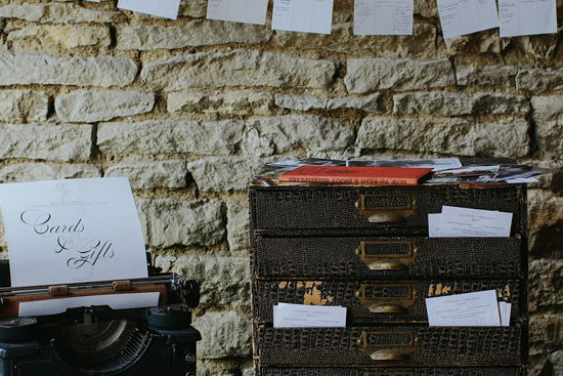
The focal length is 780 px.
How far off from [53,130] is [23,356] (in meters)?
0.88

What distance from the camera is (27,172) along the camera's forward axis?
2.23m

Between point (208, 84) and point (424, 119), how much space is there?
623mm

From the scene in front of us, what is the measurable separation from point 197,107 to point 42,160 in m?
0.46

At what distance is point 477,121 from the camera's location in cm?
224

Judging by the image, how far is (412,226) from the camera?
1580 millimetres

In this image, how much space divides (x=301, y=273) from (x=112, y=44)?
3.26 ft

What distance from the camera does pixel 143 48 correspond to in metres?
2.22

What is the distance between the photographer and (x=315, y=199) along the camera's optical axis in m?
1.58

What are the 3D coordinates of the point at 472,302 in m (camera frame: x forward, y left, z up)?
(1.58, -0.39, -0.23)

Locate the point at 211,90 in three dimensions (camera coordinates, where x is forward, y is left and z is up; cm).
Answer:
(223, 20, 28)

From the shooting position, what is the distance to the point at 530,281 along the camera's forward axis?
2.26 metres

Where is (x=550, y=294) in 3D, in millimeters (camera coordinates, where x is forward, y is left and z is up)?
(2271, -785, -311)

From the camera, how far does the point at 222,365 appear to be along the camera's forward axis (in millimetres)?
2308

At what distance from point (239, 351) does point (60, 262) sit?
0.78 metres

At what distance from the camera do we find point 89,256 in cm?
168

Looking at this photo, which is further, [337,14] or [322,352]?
[337,14]

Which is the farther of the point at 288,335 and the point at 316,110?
the point at 316,110

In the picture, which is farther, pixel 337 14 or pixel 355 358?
pixel 337 14

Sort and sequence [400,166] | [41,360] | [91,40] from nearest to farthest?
[41,360] < [400,166] < [91,40]

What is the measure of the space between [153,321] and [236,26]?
96 cm

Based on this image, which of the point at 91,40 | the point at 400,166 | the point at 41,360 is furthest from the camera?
the point at 91,40

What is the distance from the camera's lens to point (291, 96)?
2.23m
